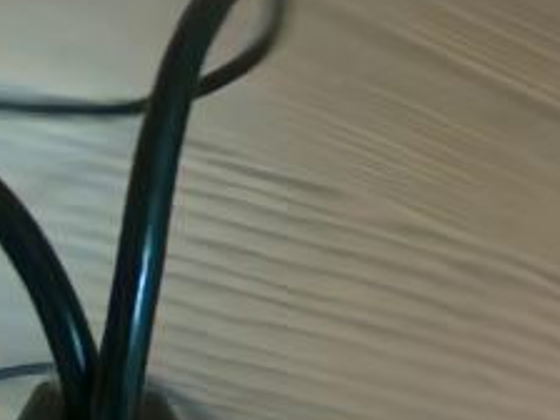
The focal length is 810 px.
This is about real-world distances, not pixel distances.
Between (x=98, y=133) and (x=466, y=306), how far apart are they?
19.3cm

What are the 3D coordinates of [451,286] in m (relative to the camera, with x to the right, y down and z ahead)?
(0.078, 0.035, 0.412)

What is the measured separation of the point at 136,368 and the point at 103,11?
0.29 meters

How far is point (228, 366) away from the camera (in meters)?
0.36

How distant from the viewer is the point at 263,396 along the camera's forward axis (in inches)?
14.45

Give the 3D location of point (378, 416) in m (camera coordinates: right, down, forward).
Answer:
(0.041, 0.091, 0.389)

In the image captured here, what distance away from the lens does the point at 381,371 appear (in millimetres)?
392

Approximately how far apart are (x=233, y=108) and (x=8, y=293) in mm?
131

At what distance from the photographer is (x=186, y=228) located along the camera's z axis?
1.179 ft

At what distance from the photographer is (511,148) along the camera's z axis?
435mm

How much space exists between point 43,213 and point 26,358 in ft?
0.20

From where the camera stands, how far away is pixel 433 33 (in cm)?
42.4

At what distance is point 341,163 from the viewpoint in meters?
0.39

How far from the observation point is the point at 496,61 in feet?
1.44

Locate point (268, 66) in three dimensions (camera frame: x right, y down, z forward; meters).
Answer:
(-0.006, -0.068, 0.384)

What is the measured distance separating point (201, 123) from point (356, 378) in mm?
134

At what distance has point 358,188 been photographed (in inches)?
15.63
